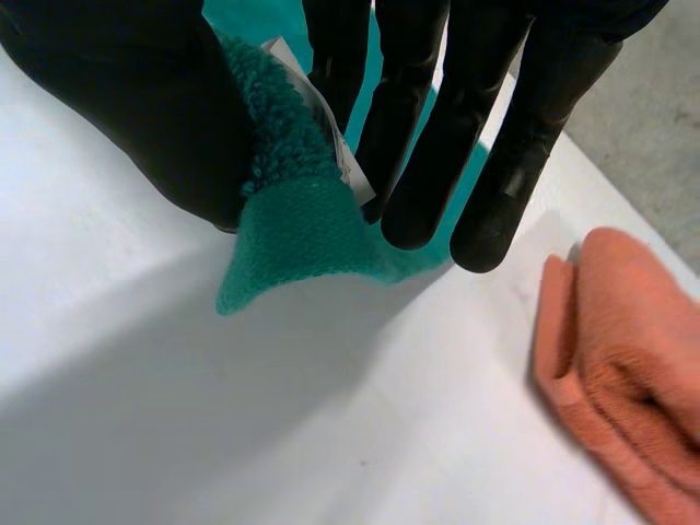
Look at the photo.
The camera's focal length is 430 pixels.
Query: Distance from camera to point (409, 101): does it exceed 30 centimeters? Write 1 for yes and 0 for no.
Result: 0
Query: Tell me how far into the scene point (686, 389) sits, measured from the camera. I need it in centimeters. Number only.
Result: 20.8
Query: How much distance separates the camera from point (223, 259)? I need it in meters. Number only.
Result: 0.199
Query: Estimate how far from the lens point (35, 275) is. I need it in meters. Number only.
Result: 0.155
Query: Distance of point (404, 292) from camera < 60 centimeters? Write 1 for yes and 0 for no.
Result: 1
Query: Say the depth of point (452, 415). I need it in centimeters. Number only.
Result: 22.1
